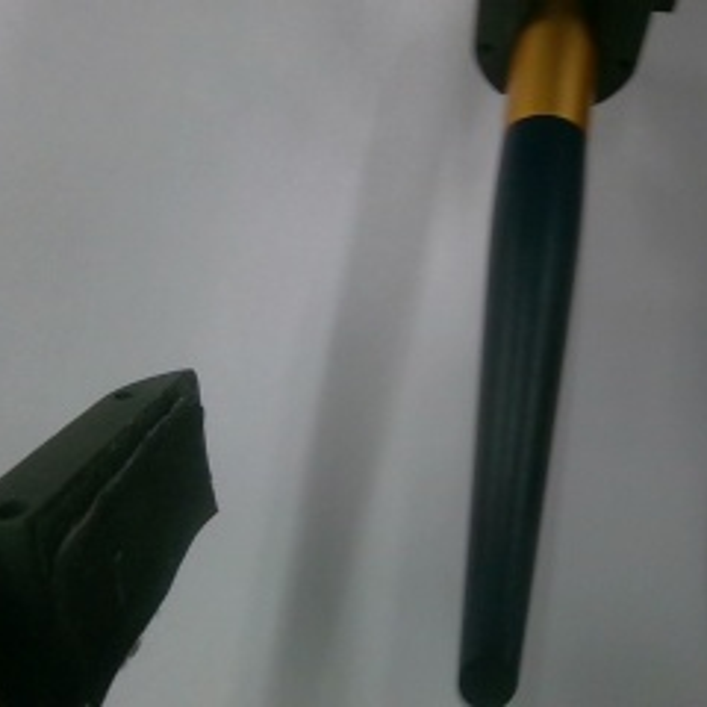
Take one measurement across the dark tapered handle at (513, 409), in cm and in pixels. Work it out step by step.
Actual size ≈ 1.2 cm
Opposite edges: (482, 407), (552, 413)
Apparent size = √((552 - 482)² + (413 - 407)²) = 70 px
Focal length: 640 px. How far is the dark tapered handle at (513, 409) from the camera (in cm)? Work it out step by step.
Distance from the camera = focal length · actual size / apparent size = 640 · 1.2 / 70 = 11.0 cm
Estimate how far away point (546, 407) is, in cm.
10.6
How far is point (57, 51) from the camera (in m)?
0.175
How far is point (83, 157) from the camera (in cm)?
16.8
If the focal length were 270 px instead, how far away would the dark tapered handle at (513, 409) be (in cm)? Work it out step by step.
Distance from the camera = focal length · actual size / apparent size = 270 · 1.2 / 70 = 4.6 cm
